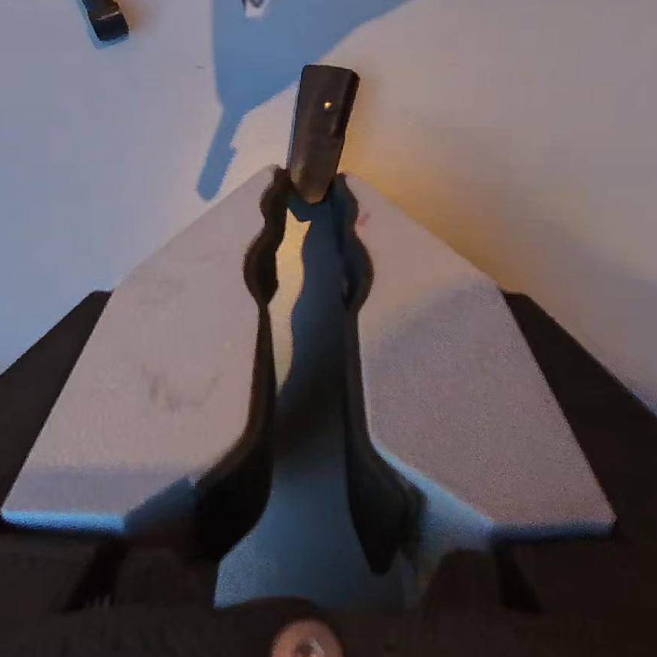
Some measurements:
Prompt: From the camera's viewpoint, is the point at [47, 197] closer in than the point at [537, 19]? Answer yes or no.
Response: yes

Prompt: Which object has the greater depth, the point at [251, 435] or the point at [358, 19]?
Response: the point at [358, 19]

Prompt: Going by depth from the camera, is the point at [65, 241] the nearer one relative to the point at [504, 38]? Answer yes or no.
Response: yes

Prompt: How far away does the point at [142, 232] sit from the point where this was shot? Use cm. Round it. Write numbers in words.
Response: fourteen centimetres

